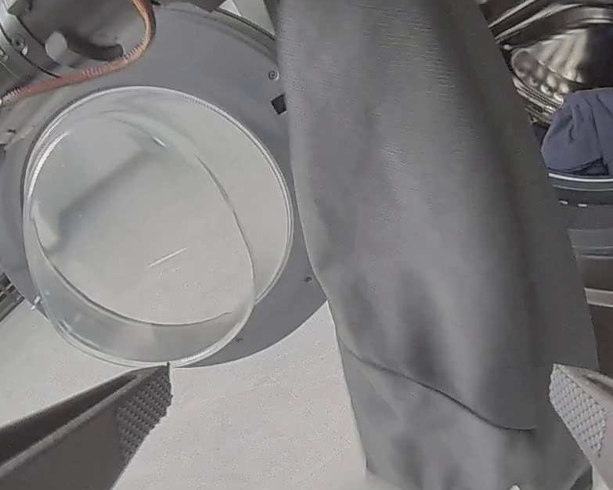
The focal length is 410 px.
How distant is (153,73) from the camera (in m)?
0.353

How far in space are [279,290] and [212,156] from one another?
18.1cm

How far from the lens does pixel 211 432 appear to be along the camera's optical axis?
32.20 inches

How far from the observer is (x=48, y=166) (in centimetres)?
38.7

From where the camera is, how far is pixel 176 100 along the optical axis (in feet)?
1.210

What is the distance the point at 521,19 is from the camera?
46.2 cm

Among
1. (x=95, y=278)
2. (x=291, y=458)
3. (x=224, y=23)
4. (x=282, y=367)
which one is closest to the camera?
(x=224, y=23)

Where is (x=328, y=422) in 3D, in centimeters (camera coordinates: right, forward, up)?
(3.3, 69.8, -31.1)

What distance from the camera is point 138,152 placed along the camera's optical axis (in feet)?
1.298

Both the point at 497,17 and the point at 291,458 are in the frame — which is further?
the point at 291,458

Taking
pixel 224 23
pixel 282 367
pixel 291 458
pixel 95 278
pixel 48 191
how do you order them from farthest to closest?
pixel 282 367 > pixel 291 458 > pixel 95 278 > pixel 48 191 > pixel 224 23

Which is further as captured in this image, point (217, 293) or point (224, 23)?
point (217, 293)

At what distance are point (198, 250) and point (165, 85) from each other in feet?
0.617

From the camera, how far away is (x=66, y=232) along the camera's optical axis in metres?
0.435

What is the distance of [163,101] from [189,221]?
13.5 cm

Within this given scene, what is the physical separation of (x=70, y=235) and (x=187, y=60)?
0.243 m

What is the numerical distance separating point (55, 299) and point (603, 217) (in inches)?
22.75

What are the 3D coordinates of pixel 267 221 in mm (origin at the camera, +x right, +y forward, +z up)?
(-43, 446, 26)

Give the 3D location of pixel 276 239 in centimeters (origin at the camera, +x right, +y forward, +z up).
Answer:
(-3.3, 45.9, 0.6)

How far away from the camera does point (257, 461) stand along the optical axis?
71.0 centimetres

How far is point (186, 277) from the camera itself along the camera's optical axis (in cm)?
48.5

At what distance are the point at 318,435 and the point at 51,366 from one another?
128.0 cm
